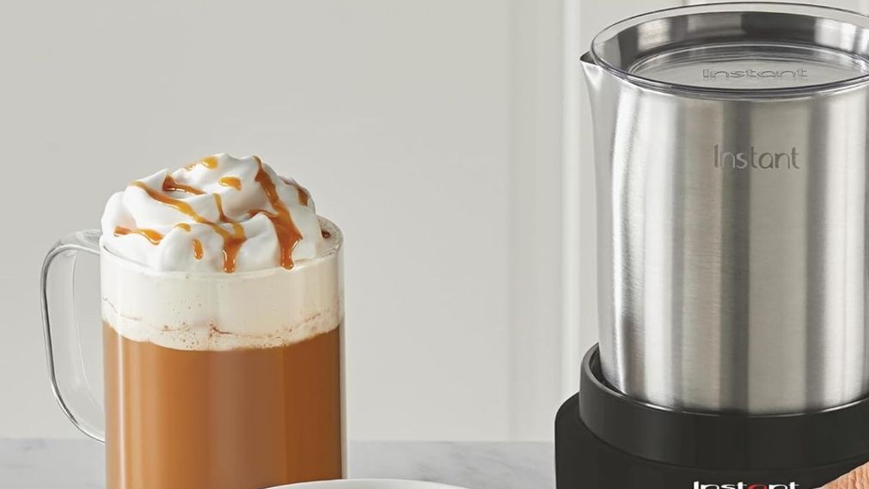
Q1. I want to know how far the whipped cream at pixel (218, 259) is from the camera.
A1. 0.729 m

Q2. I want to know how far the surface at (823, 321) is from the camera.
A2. 0.700 m

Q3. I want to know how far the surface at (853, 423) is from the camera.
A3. 0.715 m

